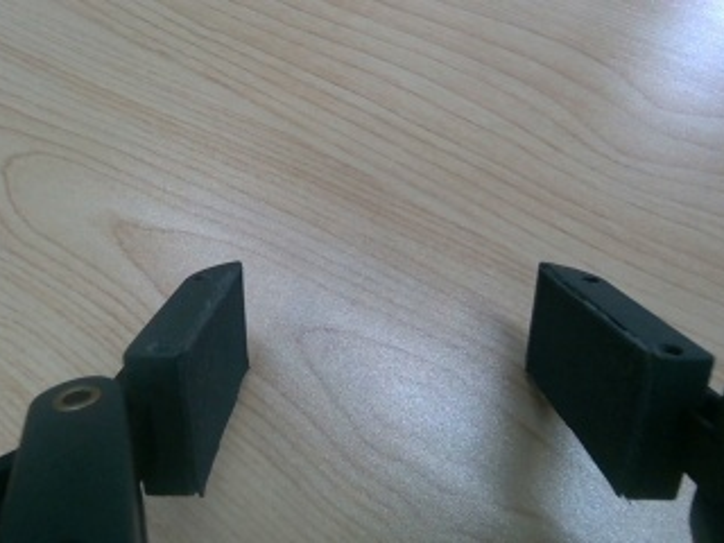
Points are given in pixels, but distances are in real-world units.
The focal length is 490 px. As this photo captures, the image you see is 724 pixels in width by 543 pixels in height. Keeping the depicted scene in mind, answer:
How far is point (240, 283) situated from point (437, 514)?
0.06 m

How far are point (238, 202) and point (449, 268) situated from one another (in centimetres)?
5.6

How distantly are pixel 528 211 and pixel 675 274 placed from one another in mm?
37

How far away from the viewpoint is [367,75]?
0.15 m

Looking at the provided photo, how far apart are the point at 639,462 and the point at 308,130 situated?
11.2 centimetres

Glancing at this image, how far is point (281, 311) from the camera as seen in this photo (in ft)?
0.37

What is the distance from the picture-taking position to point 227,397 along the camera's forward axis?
3.20 inches

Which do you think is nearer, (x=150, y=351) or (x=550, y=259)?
(x=150, y=351)

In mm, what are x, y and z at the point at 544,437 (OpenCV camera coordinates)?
(37, 34, 100)

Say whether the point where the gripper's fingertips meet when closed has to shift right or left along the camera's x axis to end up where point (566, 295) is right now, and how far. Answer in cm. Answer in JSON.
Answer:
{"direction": "right", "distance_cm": 2.9}

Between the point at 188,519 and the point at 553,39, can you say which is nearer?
the point at 188,519

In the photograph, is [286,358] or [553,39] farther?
[553,39]

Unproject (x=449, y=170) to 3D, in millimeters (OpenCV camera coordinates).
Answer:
(24, -27, 135)

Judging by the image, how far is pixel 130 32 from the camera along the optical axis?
0.16m

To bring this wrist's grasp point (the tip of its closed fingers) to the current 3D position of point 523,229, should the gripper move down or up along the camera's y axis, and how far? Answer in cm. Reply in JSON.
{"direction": "up", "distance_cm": 1.9}

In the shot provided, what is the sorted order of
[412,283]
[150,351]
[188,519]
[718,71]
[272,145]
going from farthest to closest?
[718,71], [272,145], [412,283], [188,519], [150,351]

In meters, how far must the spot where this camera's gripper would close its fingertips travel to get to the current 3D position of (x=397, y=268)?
0.01

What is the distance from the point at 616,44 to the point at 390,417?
145 mm

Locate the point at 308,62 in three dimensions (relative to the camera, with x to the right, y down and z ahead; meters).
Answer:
(-0.017, -0.067, 0.156)

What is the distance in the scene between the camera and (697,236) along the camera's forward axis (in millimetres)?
126

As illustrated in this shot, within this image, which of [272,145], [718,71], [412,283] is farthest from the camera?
[718,71]

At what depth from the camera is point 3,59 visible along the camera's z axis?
0.504ft

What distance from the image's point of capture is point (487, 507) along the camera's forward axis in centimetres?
9.3

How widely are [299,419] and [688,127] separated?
137 mm

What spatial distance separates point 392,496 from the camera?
0.307 ft

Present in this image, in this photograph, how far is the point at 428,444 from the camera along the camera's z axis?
0.10 m

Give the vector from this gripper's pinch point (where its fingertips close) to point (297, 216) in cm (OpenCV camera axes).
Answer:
(-2.1, -2.3, 1.3)
